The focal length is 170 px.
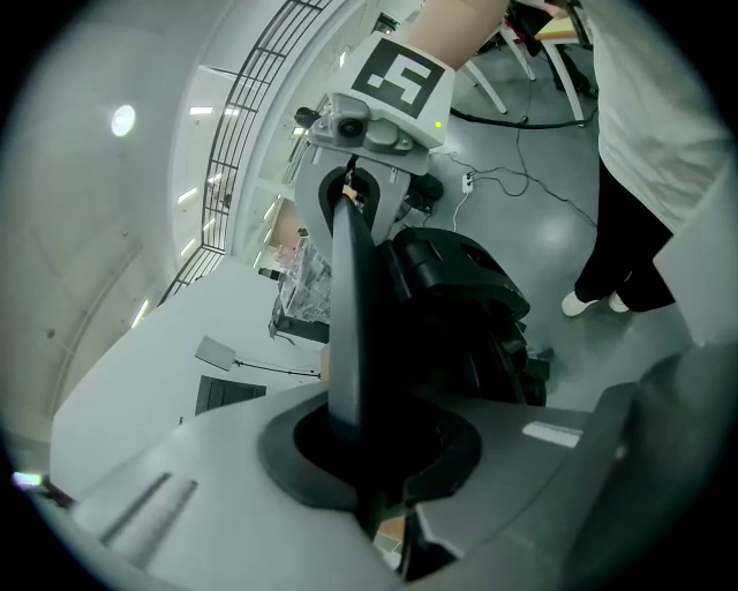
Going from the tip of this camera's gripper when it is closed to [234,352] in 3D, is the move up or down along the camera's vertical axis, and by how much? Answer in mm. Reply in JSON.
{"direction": "down", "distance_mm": 632}

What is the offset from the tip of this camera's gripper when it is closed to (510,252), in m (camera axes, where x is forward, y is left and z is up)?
(0.841, -0.929, 0.304)

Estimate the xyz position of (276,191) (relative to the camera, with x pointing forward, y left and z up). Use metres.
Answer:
(3.393, 2.124, 2.275)

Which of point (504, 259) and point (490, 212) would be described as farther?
point (490, 212)

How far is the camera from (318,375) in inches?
79.63

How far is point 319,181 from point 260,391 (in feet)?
6.799

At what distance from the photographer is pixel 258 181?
10.352 ft

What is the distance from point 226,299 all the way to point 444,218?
9.670ft

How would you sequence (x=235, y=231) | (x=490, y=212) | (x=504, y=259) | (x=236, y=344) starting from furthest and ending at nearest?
(x=235, y=231) → (x=236, y=344) → (x=490, y=212) → (x=504, y=259)

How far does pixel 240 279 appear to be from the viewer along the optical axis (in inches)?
97.89

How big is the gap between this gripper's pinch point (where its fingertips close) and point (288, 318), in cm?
184.7

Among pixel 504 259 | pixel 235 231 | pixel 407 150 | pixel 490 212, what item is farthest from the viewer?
pixel 235 231

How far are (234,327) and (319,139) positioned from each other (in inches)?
97.90

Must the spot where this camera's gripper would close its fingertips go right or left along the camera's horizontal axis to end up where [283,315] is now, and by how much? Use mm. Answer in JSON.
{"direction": "left", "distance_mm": 913}

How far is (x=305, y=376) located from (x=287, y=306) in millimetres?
1098

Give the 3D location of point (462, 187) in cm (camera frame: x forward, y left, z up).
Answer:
(138.0, -88.6, 96.6)

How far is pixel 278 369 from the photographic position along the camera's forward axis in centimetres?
179.4

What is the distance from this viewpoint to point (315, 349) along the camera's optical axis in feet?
7.427

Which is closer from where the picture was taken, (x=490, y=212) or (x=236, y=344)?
(x=490, y=212)

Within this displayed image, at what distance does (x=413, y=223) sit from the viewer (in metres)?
1.937

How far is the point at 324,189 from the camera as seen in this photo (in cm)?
13.2

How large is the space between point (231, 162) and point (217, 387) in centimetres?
450.7

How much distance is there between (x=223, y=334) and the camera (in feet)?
5.635

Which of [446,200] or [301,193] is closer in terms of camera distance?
[301,193]

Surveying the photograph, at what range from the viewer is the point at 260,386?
4.968ft

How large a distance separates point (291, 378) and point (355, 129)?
225.2 centimetres

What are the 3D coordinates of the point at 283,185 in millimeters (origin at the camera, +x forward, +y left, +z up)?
(3335, 1931, 2365)
